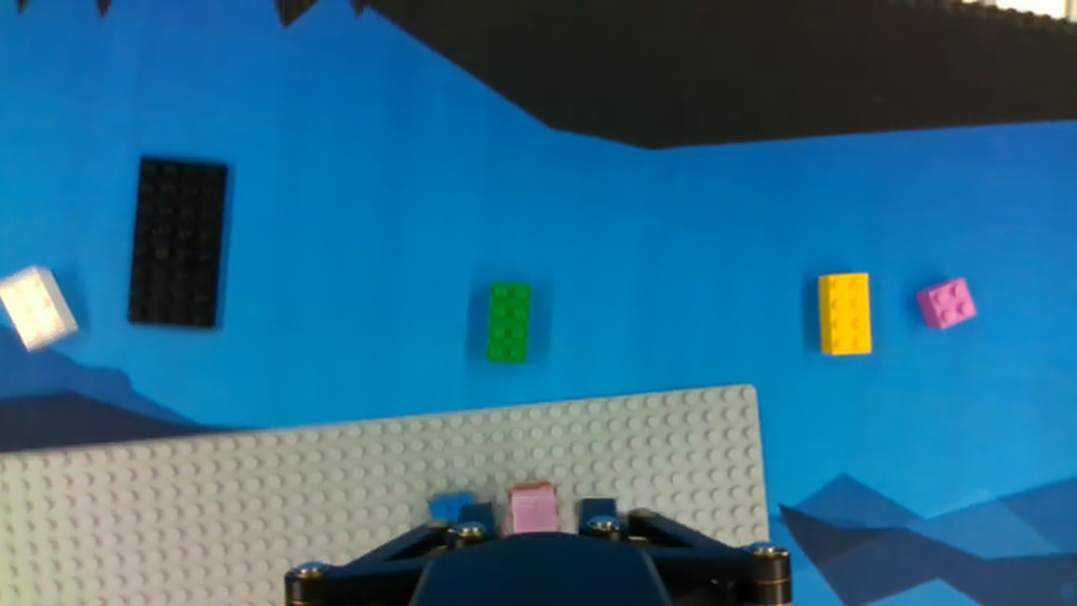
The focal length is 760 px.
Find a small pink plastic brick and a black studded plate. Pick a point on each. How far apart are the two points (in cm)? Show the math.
Small pink plastic brick: at (948, 308), depth ≈ 31.5 cm
Black studded plate: at (180, 186), depth ≈ 29.6 cm
Gap in the image plane ≈ 31.1 cm
Depth gap = 31.5 − 29.6 = 1.9 cm
Total distance = √(gap in the image plane² + depth gap²) = √(31.1² + 1.9²) = 31.2 cm
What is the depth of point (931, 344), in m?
0.323
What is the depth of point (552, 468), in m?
0.309
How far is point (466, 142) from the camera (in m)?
0.307
